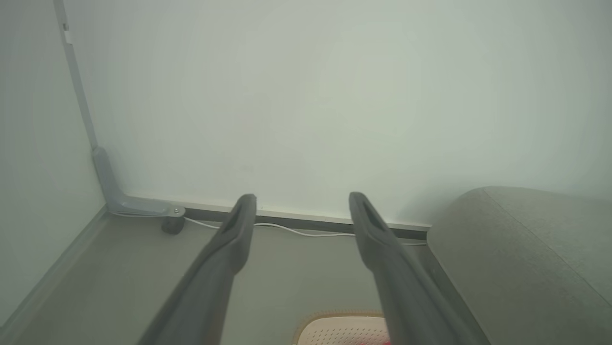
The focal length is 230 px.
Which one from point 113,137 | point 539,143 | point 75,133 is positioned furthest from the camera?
point 539,143

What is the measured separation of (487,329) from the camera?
0.48 metres

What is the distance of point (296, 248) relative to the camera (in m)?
0.74

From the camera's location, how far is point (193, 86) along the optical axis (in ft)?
1.74

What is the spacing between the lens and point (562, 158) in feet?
2.41

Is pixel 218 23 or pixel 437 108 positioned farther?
pixel 437 108

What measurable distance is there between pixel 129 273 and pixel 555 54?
3.948ft

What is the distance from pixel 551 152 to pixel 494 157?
0.672ft

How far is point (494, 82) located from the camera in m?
0.58

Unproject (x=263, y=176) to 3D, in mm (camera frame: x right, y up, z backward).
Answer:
(-133, 19, -690)

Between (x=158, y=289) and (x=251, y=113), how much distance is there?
19.10 inches

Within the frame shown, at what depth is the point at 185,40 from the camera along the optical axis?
18.78 inches

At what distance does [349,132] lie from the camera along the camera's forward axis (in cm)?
63.0

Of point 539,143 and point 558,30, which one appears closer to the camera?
point 558,30

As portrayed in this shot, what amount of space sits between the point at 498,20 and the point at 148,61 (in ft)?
2.57

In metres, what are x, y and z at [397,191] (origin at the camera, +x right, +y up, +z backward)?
(0.294, -0.031, -0.766)

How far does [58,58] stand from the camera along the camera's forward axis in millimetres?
416

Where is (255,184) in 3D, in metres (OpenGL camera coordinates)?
(-0.159, -0.005, -0.705)

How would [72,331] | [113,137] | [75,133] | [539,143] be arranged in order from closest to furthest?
[72,331] → [75,133] → [113,137] → [539,143]

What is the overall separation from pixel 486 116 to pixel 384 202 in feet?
1.25

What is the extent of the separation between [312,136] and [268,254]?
372mm

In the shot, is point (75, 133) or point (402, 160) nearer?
point (75, 133)

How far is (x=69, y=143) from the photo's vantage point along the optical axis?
0.48 meters
